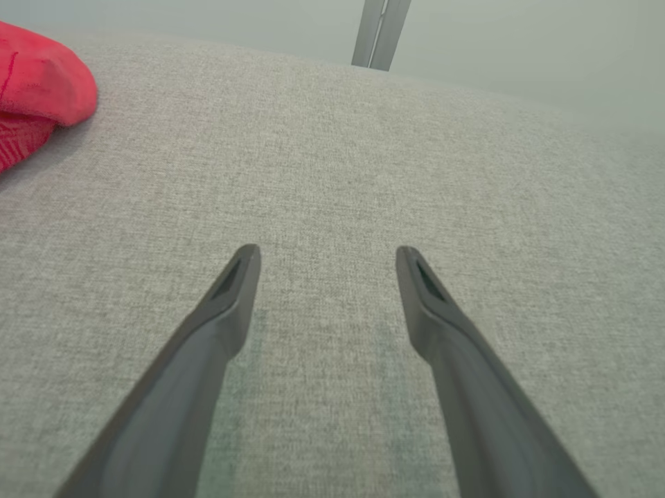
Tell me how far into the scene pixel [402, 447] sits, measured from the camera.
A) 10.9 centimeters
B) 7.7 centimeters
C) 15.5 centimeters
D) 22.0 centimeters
A
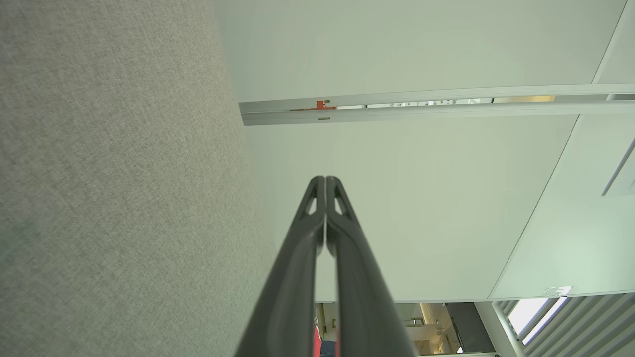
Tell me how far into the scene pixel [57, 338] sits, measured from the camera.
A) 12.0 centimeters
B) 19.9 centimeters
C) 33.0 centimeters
A
